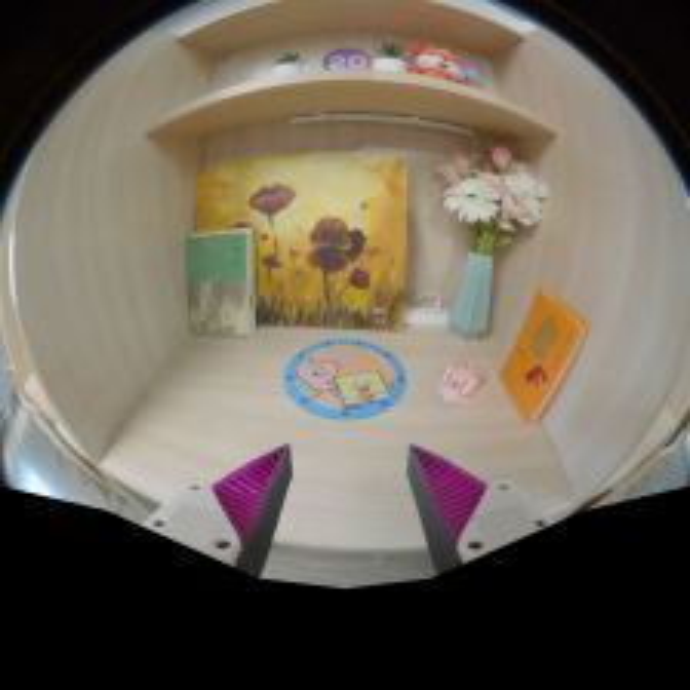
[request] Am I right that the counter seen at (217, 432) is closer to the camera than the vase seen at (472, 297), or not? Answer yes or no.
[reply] yes
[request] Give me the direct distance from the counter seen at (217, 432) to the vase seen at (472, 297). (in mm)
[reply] 539
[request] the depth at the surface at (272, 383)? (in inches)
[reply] 18.2
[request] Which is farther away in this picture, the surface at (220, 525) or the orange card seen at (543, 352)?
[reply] orange card seen at (543, 352)
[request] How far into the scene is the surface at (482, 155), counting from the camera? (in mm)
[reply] 452
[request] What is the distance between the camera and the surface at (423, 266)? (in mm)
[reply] 638
